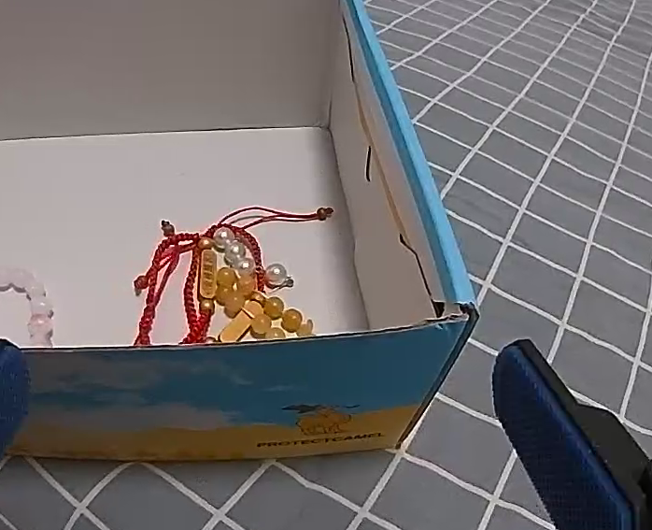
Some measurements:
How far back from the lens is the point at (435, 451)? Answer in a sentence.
In this image, the depth of the point at (435, 451) is roughly 25.5 centimetres.

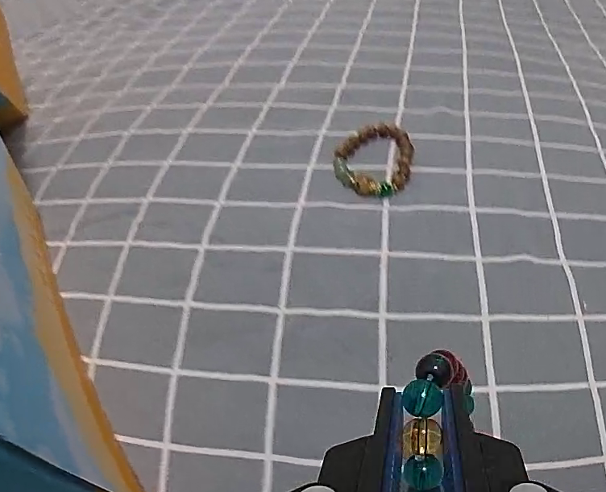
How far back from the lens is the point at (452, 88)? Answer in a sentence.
In this image, the depth of the point at (452, 88) is roughly 37.4 centimetres.

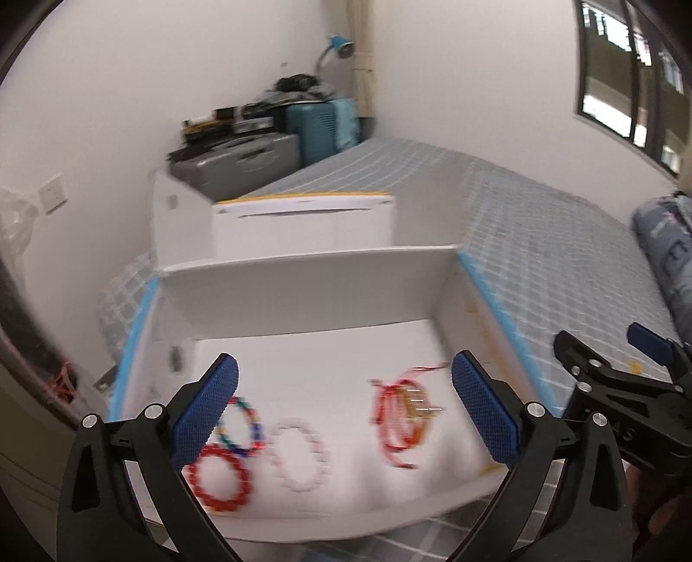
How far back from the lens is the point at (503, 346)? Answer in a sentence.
In this image, the depth of the point at (503, 346) is roughly 20.4 centimetres.

